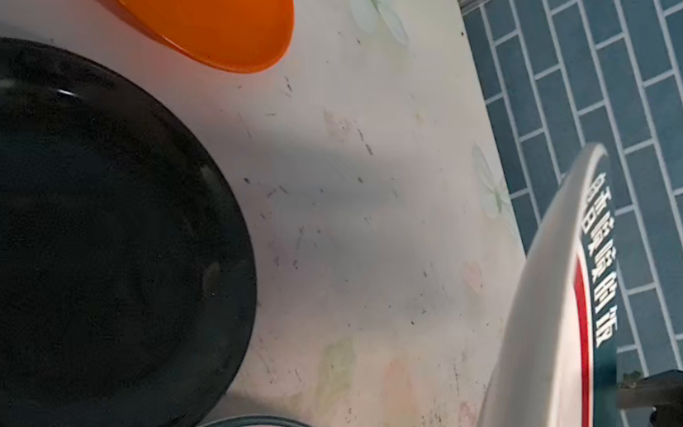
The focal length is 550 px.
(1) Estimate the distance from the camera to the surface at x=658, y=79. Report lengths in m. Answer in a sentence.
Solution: The scene depth at the surface at x=658, y=79 is 0.616 m.
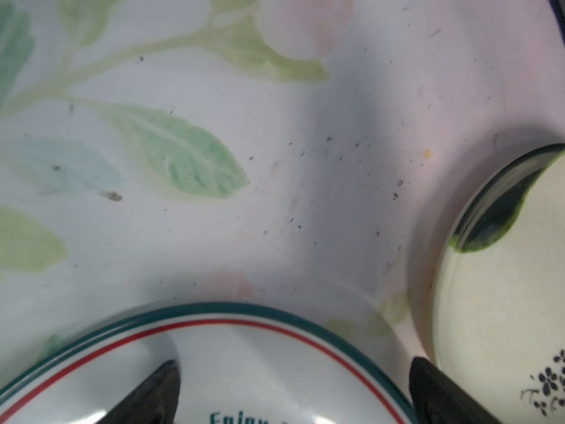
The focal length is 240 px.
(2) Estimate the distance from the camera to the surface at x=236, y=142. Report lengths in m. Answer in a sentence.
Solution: The scene depth at the surface at x=236, y=142 is 0.104 m.
